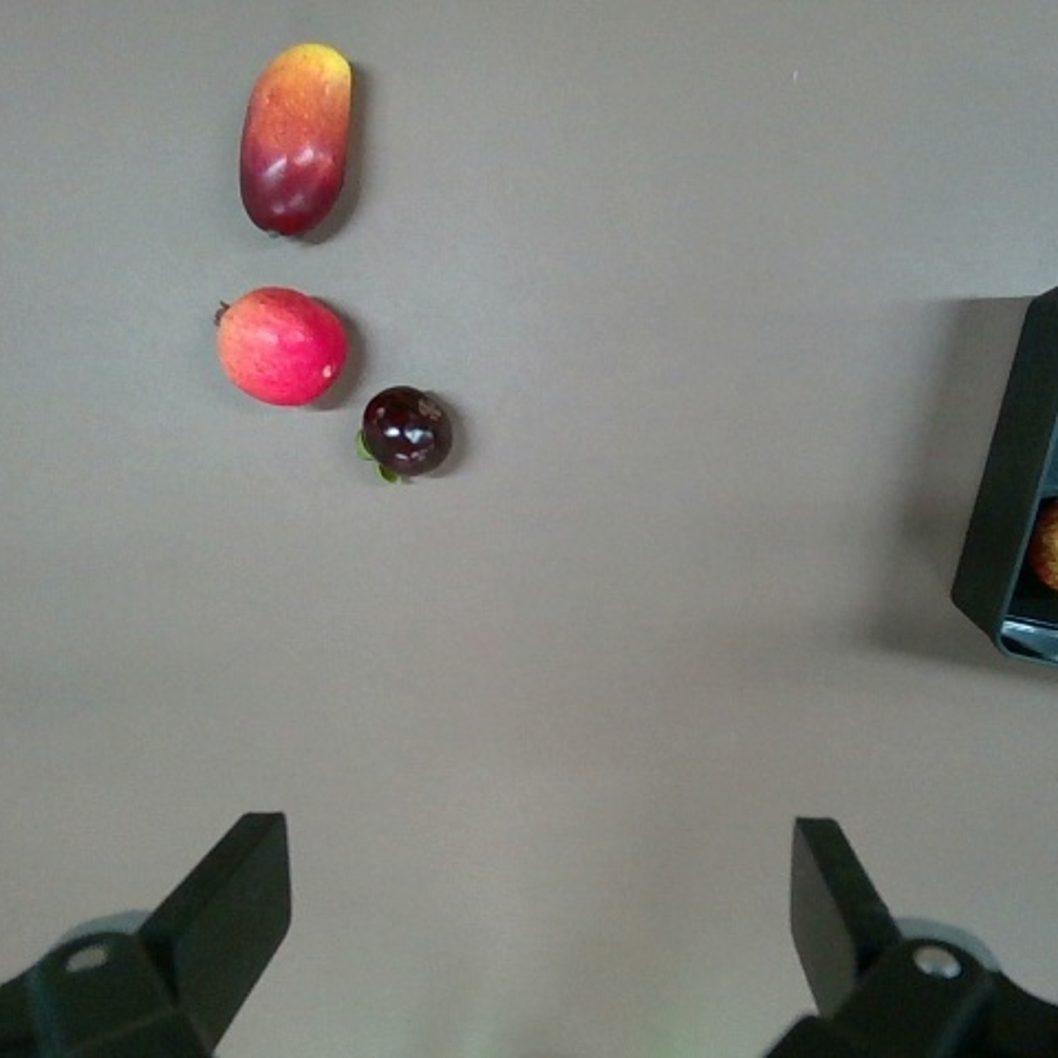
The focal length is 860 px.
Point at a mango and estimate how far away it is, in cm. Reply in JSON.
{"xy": [300, 100], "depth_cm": 53.1}
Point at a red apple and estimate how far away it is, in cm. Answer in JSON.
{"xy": [281, 340], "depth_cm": 54.3}
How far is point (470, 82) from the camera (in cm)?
57.4
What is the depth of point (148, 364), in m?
0.61
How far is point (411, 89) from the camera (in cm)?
57.7
